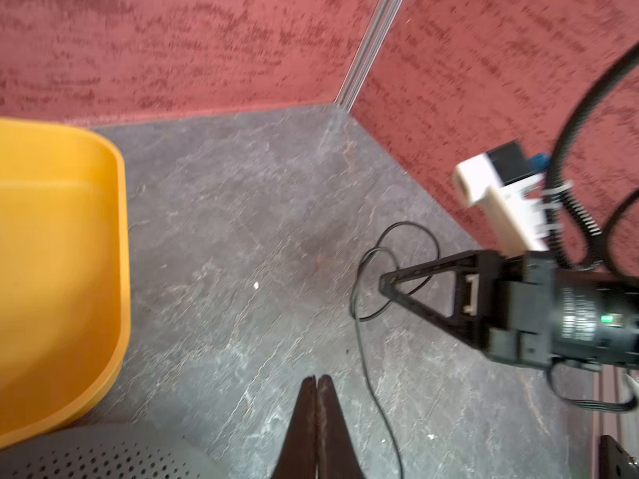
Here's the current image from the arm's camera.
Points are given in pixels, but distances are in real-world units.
How far is the spot at pixel [46, 33] to the spot at pixel [249, 222]? A rough figure will do.
=> 27 centimetres
how far apart the spot at pixel [296, 457] and the spot at pixel [109, 136]
A rough figure will do.
=> 42 centimetres
What's the depth to the spot at pixel [635, 82]? A rough figure will do.
=> 40 centimetres
Guess how far the spot at pixel [109, 136] is from the lens. A rough figure will do.
=> 34 centimetres
Can you tell how far the spot at pixel [249, 222] is from the camera? A rough figure will do.
=> 36 centimetres
Which is at a greater distance from the camera, the spot at pixel [554, 185] or the spot at pixel [46, 33]?
=> the spot at pixel [46, 33]
